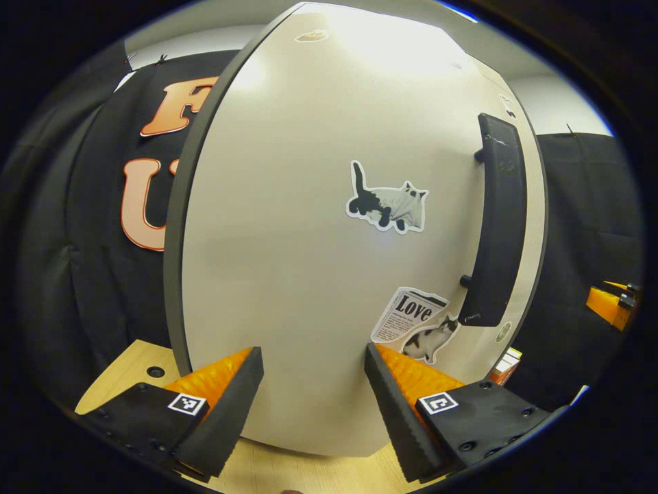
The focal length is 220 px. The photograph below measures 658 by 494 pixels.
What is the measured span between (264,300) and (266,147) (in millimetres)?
126

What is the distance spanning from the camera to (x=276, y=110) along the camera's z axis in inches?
5.29

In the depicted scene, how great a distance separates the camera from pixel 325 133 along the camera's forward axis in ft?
0.460

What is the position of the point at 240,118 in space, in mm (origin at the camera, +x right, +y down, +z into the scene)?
(-66, -113, 132)

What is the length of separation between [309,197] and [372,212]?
0.148ft

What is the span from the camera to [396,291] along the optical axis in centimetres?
15.9

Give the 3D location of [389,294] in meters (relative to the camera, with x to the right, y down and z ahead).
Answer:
(0.047, 0.041, 0.159)

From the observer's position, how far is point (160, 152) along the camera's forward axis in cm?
48.0

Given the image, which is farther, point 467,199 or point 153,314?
point 153,314

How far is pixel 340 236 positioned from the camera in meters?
0.150

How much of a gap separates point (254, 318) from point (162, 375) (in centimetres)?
58.7

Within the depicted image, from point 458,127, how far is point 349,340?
0.234 metres

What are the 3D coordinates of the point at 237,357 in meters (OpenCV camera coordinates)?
(-0.061, 0.085, 0.121)

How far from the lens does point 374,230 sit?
152mm

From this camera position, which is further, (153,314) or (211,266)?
(153,314)

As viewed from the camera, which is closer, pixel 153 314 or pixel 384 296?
pixel 384 296

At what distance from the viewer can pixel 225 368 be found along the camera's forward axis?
104 millimetres

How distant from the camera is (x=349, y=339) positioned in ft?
0.531

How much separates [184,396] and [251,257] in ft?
0.362

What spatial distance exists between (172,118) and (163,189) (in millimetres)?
304

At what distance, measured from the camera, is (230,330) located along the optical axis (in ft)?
0.492
